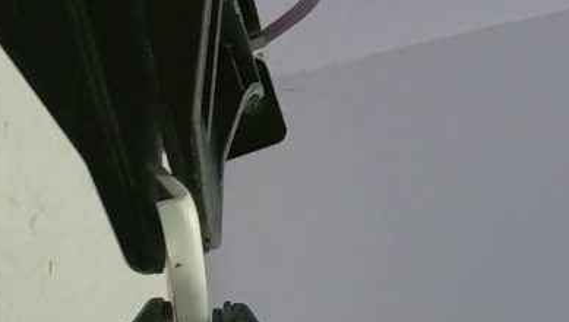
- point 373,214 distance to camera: 89.1 centimeters.
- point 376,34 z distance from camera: 96.5 centimeters.
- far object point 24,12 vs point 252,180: Point 252,180.
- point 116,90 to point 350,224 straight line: 76.5 centimeters.
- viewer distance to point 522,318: 78.8 centimeters.
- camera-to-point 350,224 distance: 89.3 centimeters.
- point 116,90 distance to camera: 14.6 centimeters.
